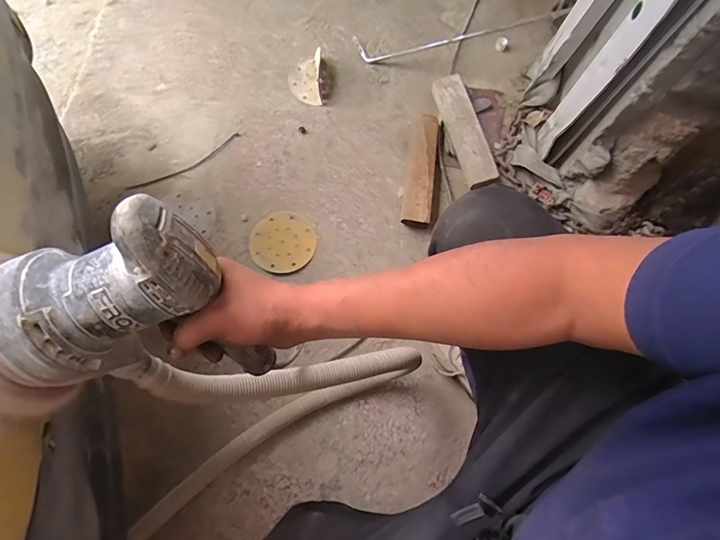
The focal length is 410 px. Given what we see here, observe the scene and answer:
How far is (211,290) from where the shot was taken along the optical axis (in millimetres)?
342

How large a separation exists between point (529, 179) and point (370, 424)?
637 millimetres

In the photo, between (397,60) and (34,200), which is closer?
(34,200)

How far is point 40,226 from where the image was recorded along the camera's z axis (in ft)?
1.492

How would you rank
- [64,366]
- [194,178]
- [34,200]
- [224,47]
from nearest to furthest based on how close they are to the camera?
[64,366], [34,200], [194,178], [224,47]

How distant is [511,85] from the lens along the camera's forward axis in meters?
1.050

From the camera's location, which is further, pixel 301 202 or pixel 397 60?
pixel 397 60

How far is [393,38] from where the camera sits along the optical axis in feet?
3.566

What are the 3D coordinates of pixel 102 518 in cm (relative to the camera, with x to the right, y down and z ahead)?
(-26.3, 25.4, 42.3)

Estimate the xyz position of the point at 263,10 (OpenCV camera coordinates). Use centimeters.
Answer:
(-25.9, -69.4, 110.7)

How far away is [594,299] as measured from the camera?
300mm

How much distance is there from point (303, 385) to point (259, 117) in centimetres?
72.9

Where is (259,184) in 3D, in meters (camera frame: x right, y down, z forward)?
(-0.235, -0.200, 0.965)

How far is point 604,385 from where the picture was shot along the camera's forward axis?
400 millimetres

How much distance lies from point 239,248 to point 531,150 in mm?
697

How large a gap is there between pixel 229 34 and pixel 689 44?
3.252ft

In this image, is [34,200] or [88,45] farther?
[88,45]

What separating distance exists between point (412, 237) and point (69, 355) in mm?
702

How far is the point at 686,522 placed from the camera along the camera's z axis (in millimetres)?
202

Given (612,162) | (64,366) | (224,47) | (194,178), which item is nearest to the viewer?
(64,366)

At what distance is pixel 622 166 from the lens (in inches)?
31.92

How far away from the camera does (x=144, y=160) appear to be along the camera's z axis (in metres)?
0.969

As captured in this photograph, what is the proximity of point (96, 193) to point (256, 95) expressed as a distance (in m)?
0.444
